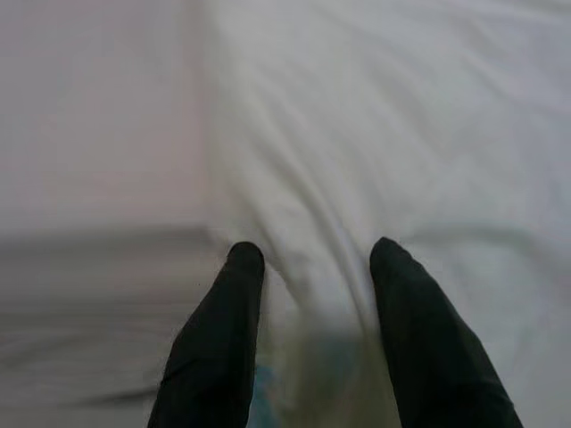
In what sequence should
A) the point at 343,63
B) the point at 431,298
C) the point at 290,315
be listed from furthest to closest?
1. the point at 343,63
2. the point at 290,315
3. the point at 431,298

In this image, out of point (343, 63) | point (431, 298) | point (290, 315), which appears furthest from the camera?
point (343, 63)

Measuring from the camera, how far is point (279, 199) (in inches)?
4.08

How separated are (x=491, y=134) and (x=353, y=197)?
2.34 inches

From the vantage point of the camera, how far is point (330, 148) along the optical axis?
108 millimetres

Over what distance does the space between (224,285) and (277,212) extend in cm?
3.1

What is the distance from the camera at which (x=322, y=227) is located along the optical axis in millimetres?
99

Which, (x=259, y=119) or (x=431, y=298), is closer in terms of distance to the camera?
(x=431, y=298)

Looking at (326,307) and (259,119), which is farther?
(259,119)

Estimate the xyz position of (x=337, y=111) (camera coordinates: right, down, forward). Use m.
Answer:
(0.015, -0.032, 0.113)

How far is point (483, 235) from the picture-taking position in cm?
11.5

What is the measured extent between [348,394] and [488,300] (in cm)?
5.7

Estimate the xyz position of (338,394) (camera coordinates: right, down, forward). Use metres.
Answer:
(0.012, 0.044, 0.087)

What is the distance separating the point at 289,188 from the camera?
104mm

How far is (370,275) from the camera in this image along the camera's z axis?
0.10m

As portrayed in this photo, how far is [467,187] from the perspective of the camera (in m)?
0.11

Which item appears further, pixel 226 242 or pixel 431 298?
pixel 226 242

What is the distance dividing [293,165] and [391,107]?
0.04 m

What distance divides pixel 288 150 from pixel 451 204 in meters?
0.05

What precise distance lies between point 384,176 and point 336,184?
1.6 centimetres

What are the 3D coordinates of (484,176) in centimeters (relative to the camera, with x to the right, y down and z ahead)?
(6.1, -1.1, 11.3)

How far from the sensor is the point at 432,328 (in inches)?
2.67

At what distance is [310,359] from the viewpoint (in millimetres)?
91
